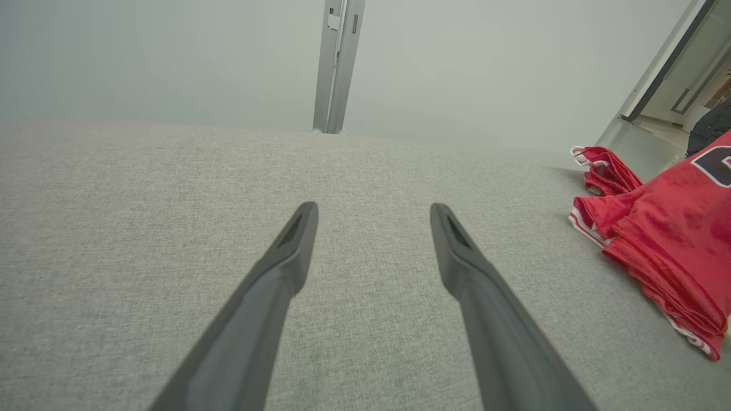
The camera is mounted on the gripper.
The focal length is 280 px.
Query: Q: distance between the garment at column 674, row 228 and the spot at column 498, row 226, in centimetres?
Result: 16.2 cm
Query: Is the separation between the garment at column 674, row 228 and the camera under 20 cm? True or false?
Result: false
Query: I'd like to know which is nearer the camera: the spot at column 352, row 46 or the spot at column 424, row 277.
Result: the spot at column 424, row 277
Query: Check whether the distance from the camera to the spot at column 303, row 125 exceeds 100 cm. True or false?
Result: false
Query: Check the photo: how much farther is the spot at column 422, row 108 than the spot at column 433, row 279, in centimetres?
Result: 52.8 cm
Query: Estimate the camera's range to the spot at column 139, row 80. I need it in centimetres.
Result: 53.1 cm
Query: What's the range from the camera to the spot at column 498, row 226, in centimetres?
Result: 27.7 cm
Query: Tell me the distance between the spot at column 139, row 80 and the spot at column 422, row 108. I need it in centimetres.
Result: 63.2 cm
